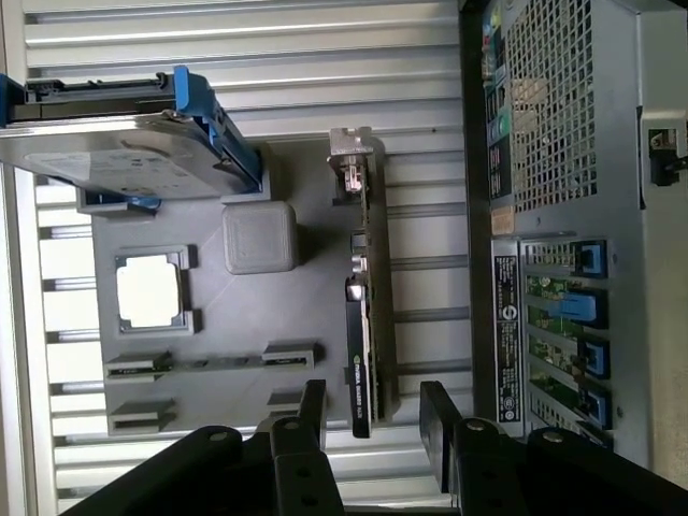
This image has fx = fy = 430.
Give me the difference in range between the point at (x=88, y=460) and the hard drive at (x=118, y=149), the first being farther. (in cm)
13.3 centimeters
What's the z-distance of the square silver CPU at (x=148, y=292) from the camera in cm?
29.6 centimeters
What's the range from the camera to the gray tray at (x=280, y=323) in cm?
31.1 centimeters
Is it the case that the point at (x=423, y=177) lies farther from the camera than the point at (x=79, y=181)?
yes
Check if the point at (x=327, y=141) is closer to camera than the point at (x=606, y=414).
no
